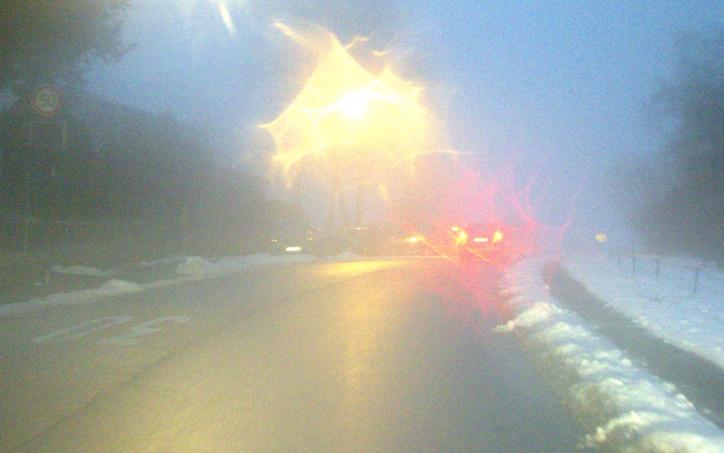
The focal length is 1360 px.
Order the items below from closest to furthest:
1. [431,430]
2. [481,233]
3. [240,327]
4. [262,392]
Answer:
1. [431,430]
2. [262,392]
3. [240,327]
4. [481,233]

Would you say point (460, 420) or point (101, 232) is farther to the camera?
point (101, 232)

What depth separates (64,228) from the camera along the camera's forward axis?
104 ft

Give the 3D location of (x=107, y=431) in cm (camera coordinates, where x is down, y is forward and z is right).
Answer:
(134, 899, -168)

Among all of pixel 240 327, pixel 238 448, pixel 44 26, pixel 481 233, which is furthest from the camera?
pixel 481 233

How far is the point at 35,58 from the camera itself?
26.4 meters

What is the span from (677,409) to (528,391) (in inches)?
82.5

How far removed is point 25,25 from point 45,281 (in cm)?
476

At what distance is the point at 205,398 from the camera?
10.6m

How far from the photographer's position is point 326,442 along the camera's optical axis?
8.67m

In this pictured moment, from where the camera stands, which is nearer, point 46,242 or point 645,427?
point 645,427

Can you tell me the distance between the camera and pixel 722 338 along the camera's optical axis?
13.0 m

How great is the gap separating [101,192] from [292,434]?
2516cm

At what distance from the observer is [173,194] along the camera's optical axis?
46450 millimetres

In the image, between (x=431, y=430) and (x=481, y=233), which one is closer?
(x=431, y=430)

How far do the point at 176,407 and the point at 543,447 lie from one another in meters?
3.04

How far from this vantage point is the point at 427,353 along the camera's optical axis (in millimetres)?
13691

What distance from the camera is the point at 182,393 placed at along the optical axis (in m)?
10.8

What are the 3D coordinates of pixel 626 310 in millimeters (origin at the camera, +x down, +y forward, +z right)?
(1107, 18016, 3497)

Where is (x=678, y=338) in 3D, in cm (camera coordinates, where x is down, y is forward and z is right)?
(116, 1419, 330)

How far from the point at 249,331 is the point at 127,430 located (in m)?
7.56

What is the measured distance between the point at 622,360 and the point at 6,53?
18298 millimetres

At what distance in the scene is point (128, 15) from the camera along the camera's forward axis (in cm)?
3535
